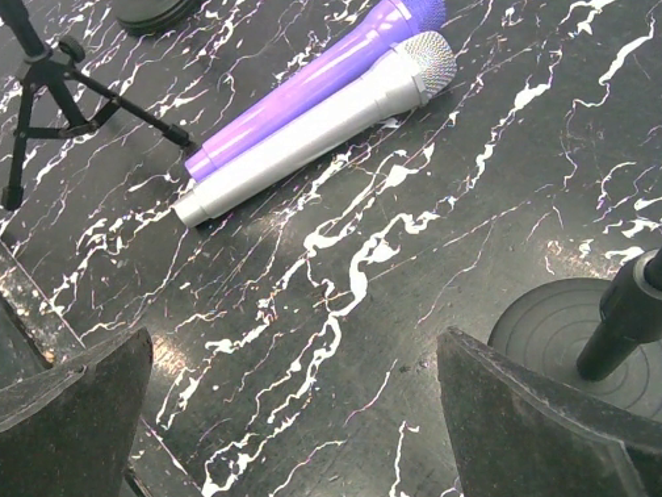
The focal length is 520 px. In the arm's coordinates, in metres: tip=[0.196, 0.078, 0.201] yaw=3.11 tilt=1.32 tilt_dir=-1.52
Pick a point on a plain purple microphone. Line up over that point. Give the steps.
Plain purple microphone: pixel (407, 11)
Where the gripper would land: (389, 431)
Error right in the picture ≈ 0.045 m
Error up in the picture ≈ 0.290 m
Picture right, in the arm's axes = (cos(yaw), sin(yaw)) = (cos(3.11), sin(3.11)) = (-1.000, 0.032)
Picture up, in the arm's axes = (-sin(yaw), cos(yaw)) = (-0.032, -1.000)
Move = error right · picture right + error up · picture up = 0.045 · (-1.000, 0.032) + 0.290 · (-0.032, -1.000) = (-0.054, -0.289) m
Target = tip + move = (0.196, 0.078) + (-0.054, -0.289) = (0.142, -0.211) m
Distance to move = √((-0.054)² + (-0.289)²) = 0.294 m
Lined up before moving (within 0.02 m)? 0.294 ≥ 0.02, so no
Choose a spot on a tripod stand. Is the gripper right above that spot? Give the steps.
Tripod stand: pixel (46, 69)
Where the gripper would land: (389, 431)
Error right in the picture ≈ -0.213 m
Error up in the picture ≈ 0.249 m
Picture right, in the arm's axes = (cos(yaw), sin(yaw)) = (cos(3.11), sin(3.11)) = (-1.000, 0.032)
Picture up, in the arm's axes = (-sin(yaw), cos(yaw)) = (-0.032, -1.000)
Move = error right · picture right + error up · picture up = -0.213 · (-1.000, 0.032) + 0.249 · (-0.032, -1.000) = (0.205, -0.256) m
Target = tip + move = (0.196, 0.078) + (0.205, -0.256) = (0.401, -0.178) m
Distance to move = √(0.205² + (-0.256)²) = 0.328 m
Lined up (within 0.02 m)? 0.328 ≥ 0.02, so no
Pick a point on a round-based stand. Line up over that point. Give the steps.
Round-based stand: pixel (661, 384)
Where the gripper would land: (389, 431)
Error right in the picture ≈ 0.145 m
Error up in the picture ≈ 0.014 m
Picture right, in the arm's axes = (cos(yaw), sin(yaw)) = (cos(3.11), sin(3.11)) = (-1.000, 0.032)
Picture up, in the arm's axes = (-sin(yaw), cos(yaw)) = (-0.032, -1.000)
Move = error right · picture right + error up · picture up = 0.145 · (-1.000, 0.032) + 0.014 · (-0.032, -1.000) = (-0.145, -0.009) m
Target = tip + move = (0.196, 0.078) + (-0.145, -0.009) = (0.051, 0.069) m
Distance to move = √((-0.145)² + (-0.009)²) = 0.145 m
Lined up before moving (within 0.02 m)? 0.145 ≥ 0.02, so no
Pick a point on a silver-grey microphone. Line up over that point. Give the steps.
Silver-grey microphone: pixel (405, 79)
Where the gripper would land: (389, 431)
Error right in the picture ≈ 0.037 m
Error up in the picture ≈ 0.230 m
Picture right, in the arm's axes = (cos(yaw), sin(yaw)) = (cos(3.11), sin(3.11)) = (-1.000, 0.032)
Picture up, in the arm's axes = (-sin(yaw), cos(yaw)) = (-0.032, -1.000)
Move = error right · picture right + error up · picture up = 0.037 · (-1.000, 0.032) + 0.230 · (-0.032, -1.000) = (-0.044, -0.229) m
Target = tip + move = (0.196, 0.078) + (-0.044, -0.229) = (0.152, -0.151) m
Distance to move = √((-0.044)² + (-0.229)²) = 0.233 m
Lined up before moving (within 0.02 m)? 0.233 ≥ 0.02, so no
